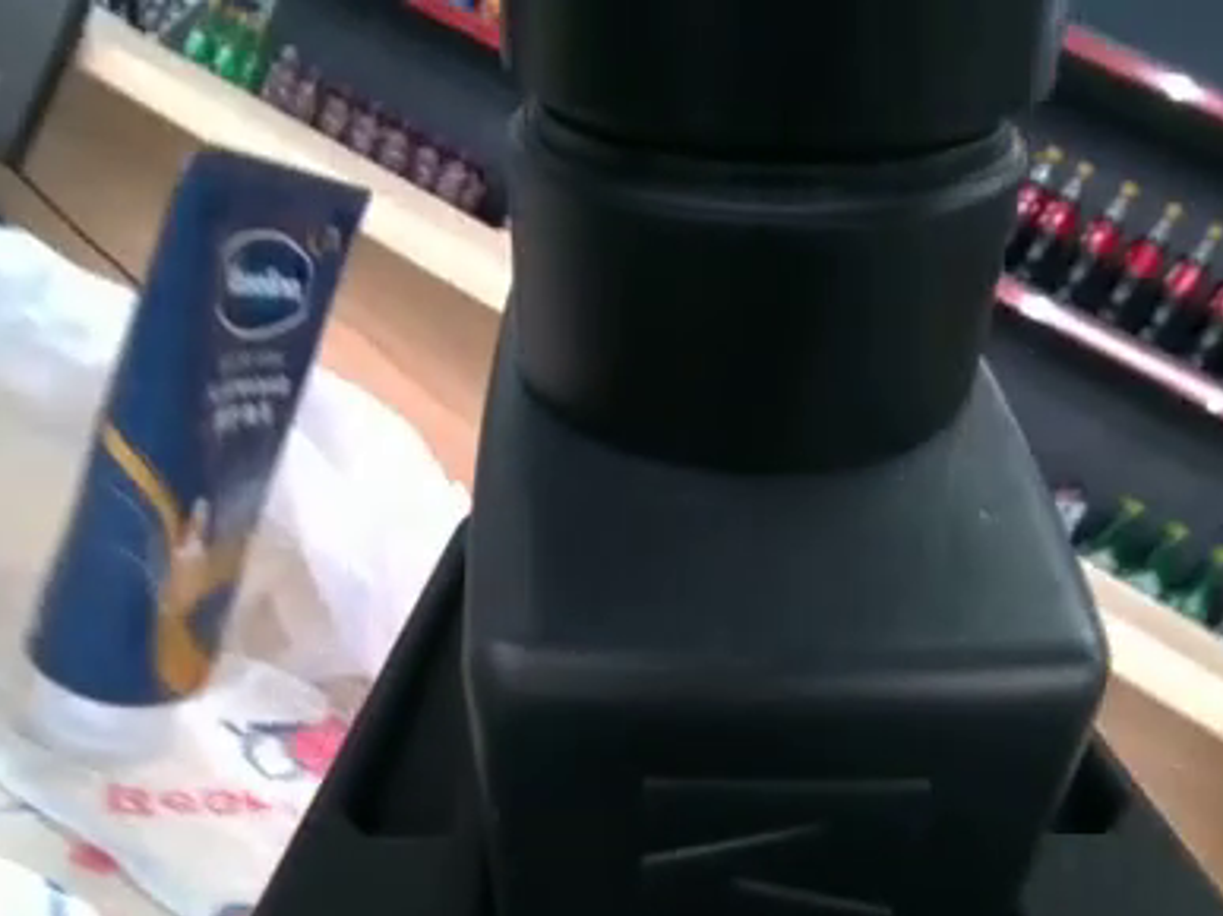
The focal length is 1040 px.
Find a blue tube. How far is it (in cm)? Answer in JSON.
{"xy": [263, 222], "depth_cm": 27.6}
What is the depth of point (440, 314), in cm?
57.0
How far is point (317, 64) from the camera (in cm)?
202.4
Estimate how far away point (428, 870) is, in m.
0.08
